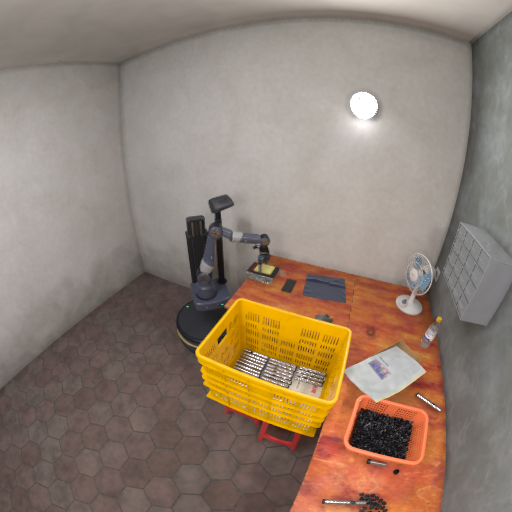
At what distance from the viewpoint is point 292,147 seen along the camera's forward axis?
159.9 centimetres

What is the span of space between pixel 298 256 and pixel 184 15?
204.8cm

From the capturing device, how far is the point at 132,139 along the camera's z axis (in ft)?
7.016

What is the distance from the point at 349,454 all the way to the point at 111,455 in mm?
1521

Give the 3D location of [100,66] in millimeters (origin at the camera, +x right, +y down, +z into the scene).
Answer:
(-1548, -1887, 1560)

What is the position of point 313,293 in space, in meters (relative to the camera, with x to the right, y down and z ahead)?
(0.386, 0.251, 1.597)

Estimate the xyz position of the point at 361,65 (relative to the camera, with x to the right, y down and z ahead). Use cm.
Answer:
(67.5, -121.9, 112.8)

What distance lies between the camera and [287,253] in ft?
6.622

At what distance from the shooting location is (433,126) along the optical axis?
1.116 metres

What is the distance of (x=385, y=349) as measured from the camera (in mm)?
1065

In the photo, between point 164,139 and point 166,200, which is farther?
point 166,200

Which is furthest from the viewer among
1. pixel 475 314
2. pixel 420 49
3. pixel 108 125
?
pixel 108 125

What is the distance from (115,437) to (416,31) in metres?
3.401

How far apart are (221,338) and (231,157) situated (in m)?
1.427

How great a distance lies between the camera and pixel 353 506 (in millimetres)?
488

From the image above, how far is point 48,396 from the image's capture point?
4.291ft

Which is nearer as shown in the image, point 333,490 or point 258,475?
point 333,490

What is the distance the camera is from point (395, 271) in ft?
5.506

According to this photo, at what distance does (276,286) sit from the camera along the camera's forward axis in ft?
5.461

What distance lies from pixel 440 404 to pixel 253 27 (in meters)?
2.598

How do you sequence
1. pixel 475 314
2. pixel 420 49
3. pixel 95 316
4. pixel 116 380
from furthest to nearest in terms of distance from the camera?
pixel 95 316
pixel 116 380
pixel 420 49
pixel 475 314

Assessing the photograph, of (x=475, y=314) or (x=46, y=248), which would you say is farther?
(x=46, y=248)

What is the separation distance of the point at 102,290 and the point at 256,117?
2.410m
